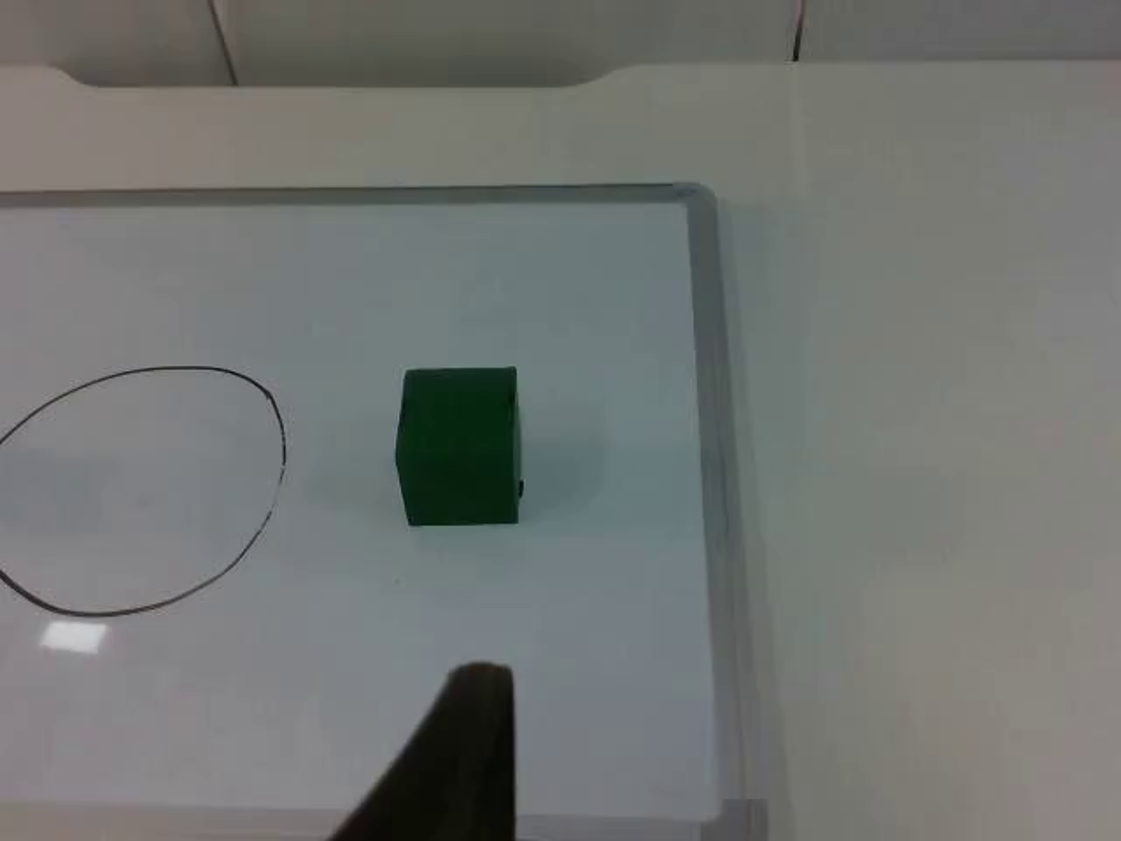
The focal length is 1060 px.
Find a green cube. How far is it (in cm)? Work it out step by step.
Location: (459, 444)
Endpoints: (456, 369), (461, 525)
Apparent span = √((461 - 456)² + (525 - 369)²) = 156 px
Actual span ≈ 6.9 cm
Distance from the camera = focal length × actual span / apparent span = 1060 × 6.9 / 156 = 46.9 cm
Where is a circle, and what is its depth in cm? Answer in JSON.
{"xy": [132, 493], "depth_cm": 49.6}
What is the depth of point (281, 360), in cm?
55.0
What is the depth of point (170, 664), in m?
0.44
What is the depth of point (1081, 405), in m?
0.51
